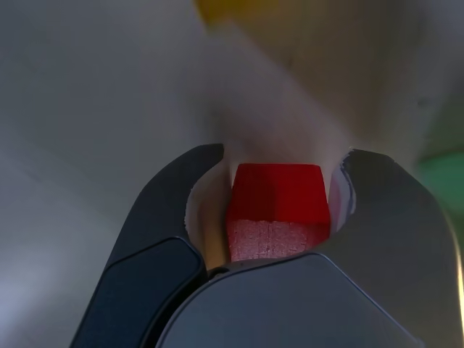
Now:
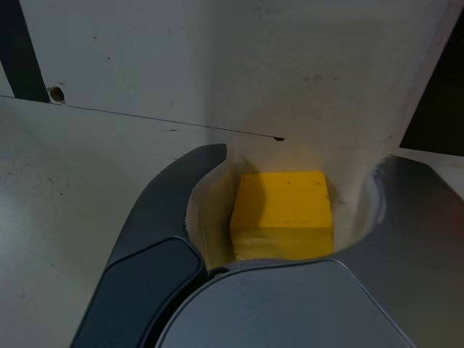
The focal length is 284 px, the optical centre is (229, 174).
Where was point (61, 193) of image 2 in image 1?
[25, 63]
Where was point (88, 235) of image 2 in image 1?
[71, 122]
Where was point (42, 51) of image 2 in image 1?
out of view
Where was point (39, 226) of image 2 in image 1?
[19, 128]
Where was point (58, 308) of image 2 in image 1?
[73, 250]
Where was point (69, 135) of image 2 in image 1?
out of view
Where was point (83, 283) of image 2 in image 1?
[86, 202]
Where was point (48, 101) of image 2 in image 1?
out of view
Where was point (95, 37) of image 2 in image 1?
out of view
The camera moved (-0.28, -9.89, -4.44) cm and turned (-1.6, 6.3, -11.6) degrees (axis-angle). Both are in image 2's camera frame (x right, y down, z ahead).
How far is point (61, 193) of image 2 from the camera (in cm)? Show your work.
Match in image 1: (25, 63)
Lens distortion: small
Corrected for the turn = (25, 63) rotated by (1.6, -6.3, 11.6) degrees = (1, -3)
Shift in y = -3 − 193 = -196 px
Pixels from centre = -3 − 174 = -177 px
Depth = (focal length × move down − pixels from centre × move ahead) ÷ shift = (284 × (-9.89) − (-177) × (-4.44)) ÷ (-196) = (-2808.76 − 785.88) ÷ (-196) = -3594.64 ÷ (-196) = 18.3 cm
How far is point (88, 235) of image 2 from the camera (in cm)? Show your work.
Match in image 1: (71, 122)
Lens distortion: small
Corrected for the turn = (71, 122) rotated by (1.6, -6.3, 11.6) degrees = (42, 73)
Shift in y = 73 − 235 = -162 px
Pixels from centre = 73 − 174 = -101 px
Depth = (focal length × move down − pixels from centre × move ahead) ÷ shift = (284 × (-9.89) − (-101) × (-4.44)) ÷ (-162) = (-2808.76 − 448.44) ÷ (-162) = -3257.2 ÷ (-162) = 20.1 cm
